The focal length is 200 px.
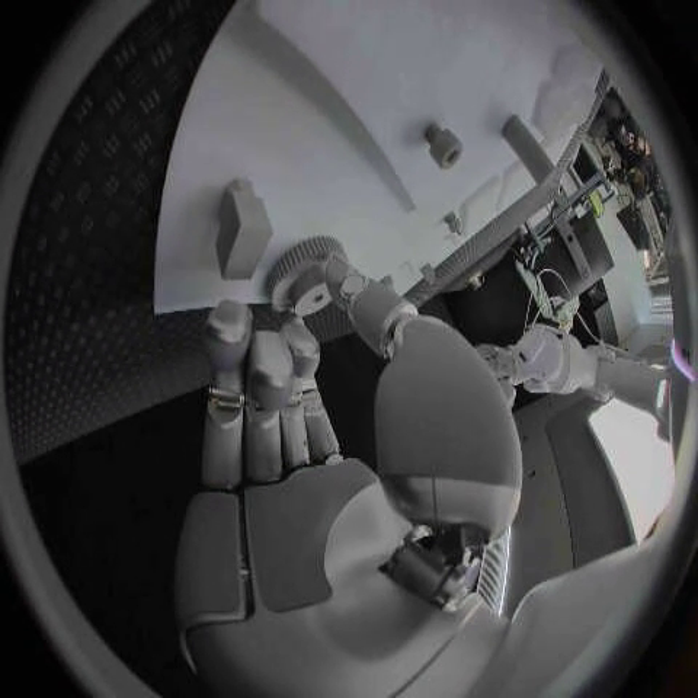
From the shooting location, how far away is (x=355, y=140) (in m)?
0.066

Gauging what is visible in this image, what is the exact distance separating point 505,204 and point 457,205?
155 millimetres

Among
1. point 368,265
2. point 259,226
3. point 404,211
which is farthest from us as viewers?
point 368,265

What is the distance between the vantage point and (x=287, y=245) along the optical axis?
10.4 centimetres

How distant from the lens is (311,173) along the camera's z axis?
7.3 centimetres

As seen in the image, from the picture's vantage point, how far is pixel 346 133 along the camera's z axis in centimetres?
6.2

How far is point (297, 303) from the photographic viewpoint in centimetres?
12.2

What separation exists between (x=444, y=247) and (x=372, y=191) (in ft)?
0.712

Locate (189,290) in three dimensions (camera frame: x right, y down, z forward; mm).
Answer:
(-83, -25, 85)

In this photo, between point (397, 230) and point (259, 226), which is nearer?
point (259, 226)

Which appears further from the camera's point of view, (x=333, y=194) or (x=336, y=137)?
(x=333, y=194)

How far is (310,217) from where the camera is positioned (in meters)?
0.096

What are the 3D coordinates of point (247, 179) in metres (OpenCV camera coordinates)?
(-0.037, -0.052, 0.060)

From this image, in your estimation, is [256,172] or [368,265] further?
[368,265]

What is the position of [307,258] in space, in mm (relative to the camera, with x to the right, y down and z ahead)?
(-21, -42, 107)

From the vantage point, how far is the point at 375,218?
0.126m

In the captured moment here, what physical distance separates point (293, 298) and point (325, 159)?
0.235ft

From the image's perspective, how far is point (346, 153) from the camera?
0.233 feet

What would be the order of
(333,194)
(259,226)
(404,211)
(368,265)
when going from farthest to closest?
(368,265), (404,211), (333,194), (259,226)

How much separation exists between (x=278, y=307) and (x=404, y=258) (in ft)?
0.529

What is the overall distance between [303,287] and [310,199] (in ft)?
0.141

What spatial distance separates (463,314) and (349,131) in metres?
3.123

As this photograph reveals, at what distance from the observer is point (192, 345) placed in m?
0.134
